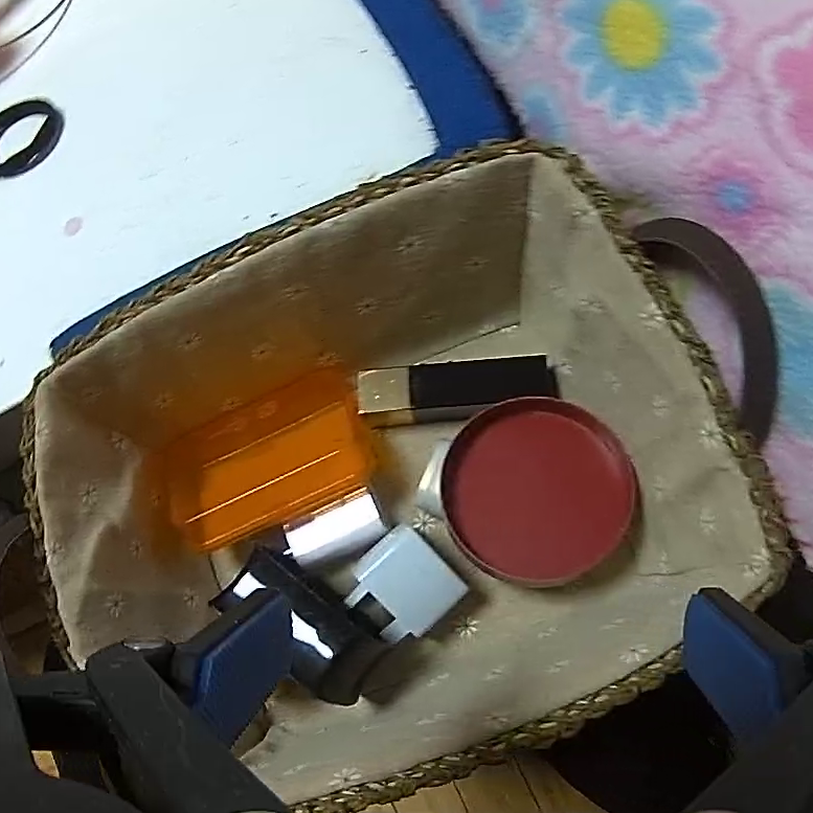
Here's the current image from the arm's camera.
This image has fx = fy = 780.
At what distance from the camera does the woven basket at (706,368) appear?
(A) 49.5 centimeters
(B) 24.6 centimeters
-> B
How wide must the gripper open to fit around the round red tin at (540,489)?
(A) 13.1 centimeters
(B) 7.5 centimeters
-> B
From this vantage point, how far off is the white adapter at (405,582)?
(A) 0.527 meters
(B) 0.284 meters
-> B
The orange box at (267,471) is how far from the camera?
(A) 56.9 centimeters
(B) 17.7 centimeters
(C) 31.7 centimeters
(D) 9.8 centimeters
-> C
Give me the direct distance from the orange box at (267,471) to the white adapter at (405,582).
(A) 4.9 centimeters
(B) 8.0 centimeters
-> B
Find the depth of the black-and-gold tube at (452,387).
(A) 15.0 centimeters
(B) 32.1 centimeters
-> B
